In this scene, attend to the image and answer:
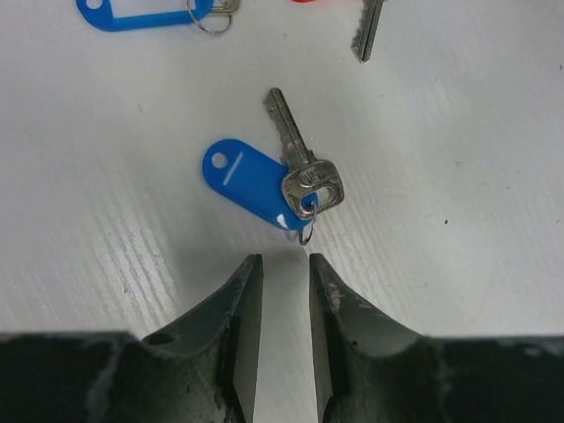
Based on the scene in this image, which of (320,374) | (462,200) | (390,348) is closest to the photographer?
(390,348)

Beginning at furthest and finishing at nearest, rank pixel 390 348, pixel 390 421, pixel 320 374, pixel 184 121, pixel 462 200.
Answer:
1. pixel 462 200
2. pixel 184 121
3. pixel 320 374
4. pixel 390 348
5. pixel 390 421

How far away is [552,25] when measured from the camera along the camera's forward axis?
17.2cm

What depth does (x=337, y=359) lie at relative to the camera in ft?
0.202

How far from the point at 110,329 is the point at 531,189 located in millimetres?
187

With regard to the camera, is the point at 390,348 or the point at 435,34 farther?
the point at 435,34

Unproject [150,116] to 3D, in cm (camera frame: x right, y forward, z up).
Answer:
(-4.8, 14.2, 3.5)

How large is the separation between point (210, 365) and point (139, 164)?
0.351ft

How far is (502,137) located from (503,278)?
6.4 centimetres

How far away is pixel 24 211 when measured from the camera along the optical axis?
0.135 m

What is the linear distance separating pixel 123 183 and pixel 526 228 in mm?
173

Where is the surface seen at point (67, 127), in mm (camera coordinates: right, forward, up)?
(-76, 137, 30)

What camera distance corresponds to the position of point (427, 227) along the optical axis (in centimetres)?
16.3

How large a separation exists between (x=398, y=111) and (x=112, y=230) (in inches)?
4.80

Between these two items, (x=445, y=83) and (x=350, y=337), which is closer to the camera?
(x=350, y=337)

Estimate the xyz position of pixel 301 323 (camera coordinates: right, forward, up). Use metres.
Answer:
(0.008, 0.154, -0.045)

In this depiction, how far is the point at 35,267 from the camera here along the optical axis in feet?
0.445

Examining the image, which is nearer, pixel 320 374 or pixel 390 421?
pixel 390 421

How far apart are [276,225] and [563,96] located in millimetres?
148

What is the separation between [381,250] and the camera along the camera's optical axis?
159mm

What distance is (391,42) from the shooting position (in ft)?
0.520

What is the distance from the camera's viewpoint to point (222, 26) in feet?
0.480

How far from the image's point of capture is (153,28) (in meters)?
0.142
